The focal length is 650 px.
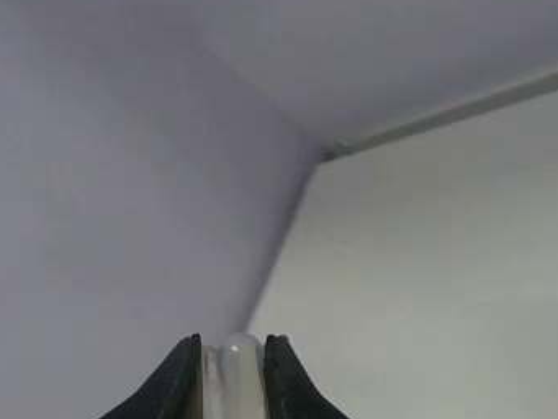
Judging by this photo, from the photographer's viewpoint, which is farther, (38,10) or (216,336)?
(216,336)

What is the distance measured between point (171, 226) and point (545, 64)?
0.422 metres

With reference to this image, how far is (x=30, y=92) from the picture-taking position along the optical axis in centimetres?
67.6

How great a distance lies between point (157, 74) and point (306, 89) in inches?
7.00

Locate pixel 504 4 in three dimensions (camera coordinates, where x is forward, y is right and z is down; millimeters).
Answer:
(592, 198, -179)

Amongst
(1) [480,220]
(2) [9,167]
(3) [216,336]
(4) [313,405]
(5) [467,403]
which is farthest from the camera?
(3) [216,336]

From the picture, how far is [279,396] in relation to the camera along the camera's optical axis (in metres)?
0.105

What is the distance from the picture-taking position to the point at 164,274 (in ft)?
2.389

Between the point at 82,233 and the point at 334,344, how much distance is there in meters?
0.290

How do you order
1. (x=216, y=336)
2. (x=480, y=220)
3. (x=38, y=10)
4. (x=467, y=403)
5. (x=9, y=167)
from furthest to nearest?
(x=216, y=336), (x=38, y=10), (x=9, y=167), (x=480, y=220), (x=467, y=403)

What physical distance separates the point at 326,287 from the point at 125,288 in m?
0.219

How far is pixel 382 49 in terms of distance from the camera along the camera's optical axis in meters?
0.696

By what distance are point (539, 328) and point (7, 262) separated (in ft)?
1.607

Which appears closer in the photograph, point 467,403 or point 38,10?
point 467,403

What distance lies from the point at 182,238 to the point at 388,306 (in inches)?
10.58

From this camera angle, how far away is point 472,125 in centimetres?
66.3

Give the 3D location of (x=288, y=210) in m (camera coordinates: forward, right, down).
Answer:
(0.841, 0.012, 0.002)

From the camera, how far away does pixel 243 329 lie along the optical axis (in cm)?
77.4

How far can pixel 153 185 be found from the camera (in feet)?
2.422

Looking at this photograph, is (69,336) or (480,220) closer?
(480,220)

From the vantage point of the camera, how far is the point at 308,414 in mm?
97

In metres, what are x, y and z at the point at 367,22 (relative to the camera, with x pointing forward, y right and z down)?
(0.670, 0.088, -0.186)

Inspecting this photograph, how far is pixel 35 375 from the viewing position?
2.067ft
